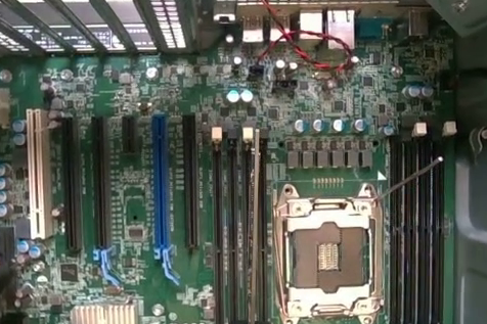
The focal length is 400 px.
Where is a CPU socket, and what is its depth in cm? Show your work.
Position in the image: (325, 257)
Opposite edges: (327, 198), (327, 317)
Size in pixels = 317 - 198 = 119 px
True size: about 8.5 cm
Depth = focal length * true size / size in pixels = 400 * 8.5 / 119 = 28.6 cm
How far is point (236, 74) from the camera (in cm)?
28.2
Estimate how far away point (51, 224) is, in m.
0.28
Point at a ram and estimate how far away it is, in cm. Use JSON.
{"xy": [256, 238], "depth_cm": 28.3}
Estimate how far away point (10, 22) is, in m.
0.22
